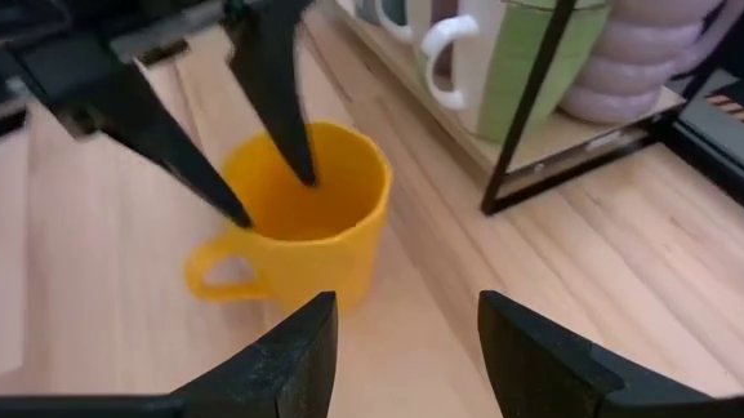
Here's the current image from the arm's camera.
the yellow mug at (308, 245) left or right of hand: left
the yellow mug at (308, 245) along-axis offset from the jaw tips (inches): 3.2
